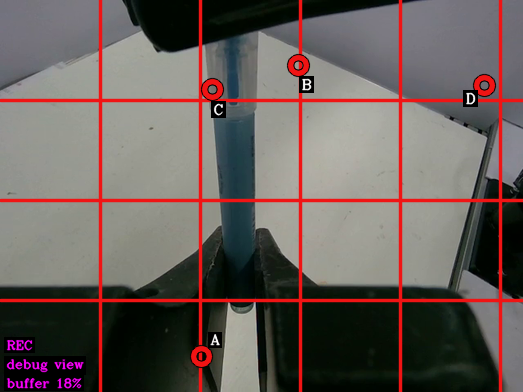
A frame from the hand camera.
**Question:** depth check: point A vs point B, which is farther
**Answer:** Farther: point B

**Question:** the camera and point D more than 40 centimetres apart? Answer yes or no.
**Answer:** Yes.

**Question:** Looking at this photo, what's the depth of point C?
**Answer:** I'd estimate 8.1 centimetres.

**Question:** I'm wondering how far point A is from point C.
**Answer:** About 6.4 centimetres apart.

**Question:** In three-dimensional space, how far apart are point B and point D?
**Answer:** Looks like 36.0 centimetres.

